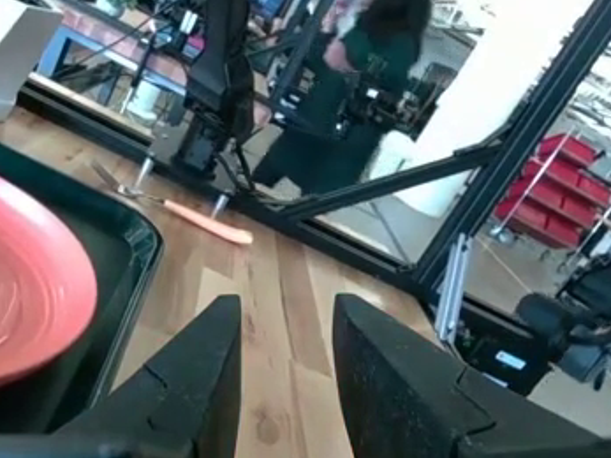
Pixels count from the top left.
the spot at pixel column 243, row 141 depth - 74.7 centimetres
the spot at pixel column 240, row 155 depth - 75.4 centimetres
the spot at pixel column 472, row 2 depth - 430.0 centimetres
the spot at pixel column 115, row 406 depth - 6.2 centimetres
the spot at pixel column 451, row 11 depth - 434.1 centimetres
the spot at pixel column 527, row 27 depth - 401.4 centimetres
